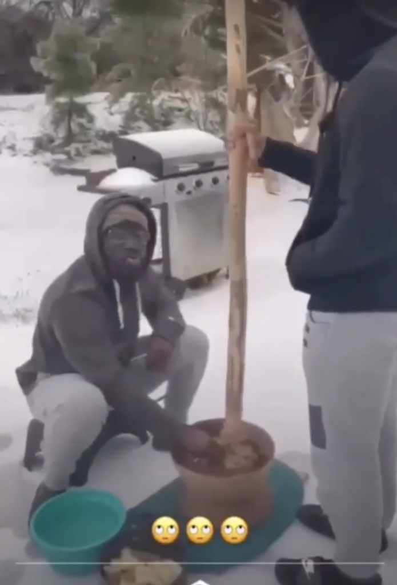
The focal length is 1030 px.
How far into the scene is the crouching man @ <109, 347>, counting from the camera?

3.43 m

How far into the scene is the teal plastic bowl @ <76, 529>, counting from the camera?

3.52 m

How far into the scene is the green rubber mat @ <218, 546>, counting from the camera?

3.46 m

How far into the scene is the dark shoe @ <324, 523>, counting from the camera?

3.43 m

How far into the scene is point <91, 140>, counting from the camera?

3.35 m

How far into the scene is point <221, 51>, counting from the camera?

3.26 m

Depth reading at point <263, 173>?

3.34 m

